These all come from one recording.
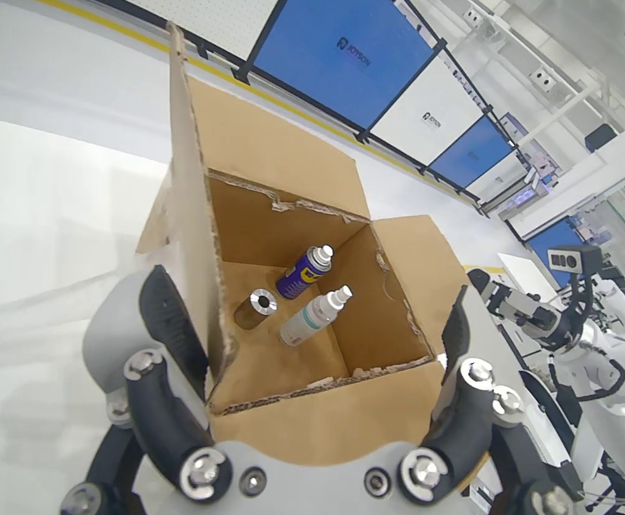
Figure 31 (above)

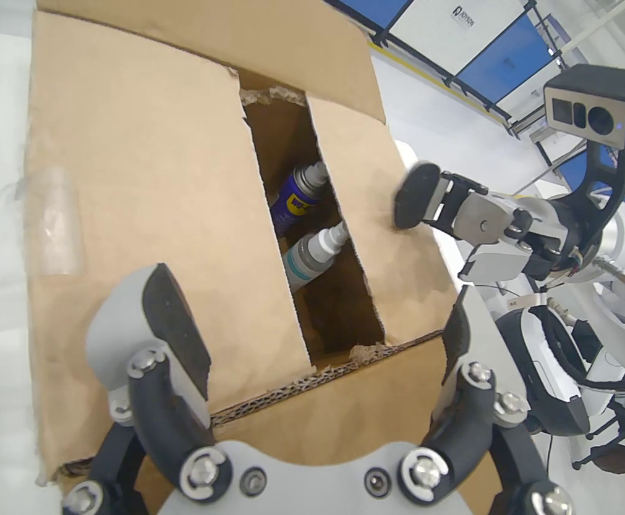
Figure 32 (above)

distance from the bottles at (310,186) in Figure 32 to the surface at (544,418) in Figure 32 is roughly 6.1 ft
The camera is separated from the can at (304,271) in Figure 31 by 1.4 ft.
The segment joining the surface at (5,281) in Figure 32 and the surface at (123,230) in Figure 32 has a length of 0.6 ft.
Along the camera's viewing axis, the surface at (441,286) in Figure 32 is 0.9 ft out.
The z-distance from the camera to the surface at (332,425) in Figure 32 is 0.5 ft.
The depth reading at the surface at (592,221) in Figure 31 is 15.9 ft.
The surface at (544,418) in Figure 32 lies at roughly 4.6 ft from the camera.
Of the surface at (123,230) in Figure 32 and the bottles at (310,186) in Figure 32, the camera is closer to the surface at (123,230) in Figure 32.
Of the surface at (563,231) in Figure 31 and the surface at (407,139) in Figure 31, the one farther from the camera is the surface at (563,231) in Figure 31.
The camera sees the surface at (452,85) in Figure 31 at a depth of 10.3 ft.
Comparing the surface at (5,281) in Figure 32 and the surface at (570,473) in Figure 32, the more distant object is the surface at (570,473) in Figure 32.
